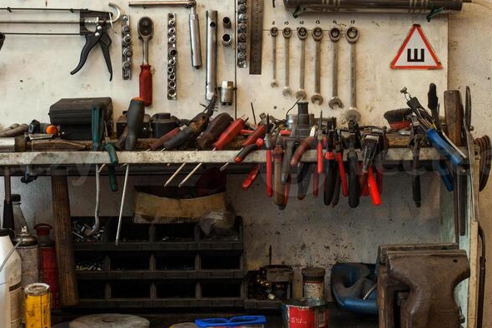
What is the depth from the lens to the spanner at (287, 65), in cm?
216.6
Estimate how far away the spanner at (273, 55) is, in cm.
216.8
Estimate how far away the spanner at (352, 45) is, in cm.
217.0
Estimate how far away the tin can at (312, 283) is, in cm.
204.7
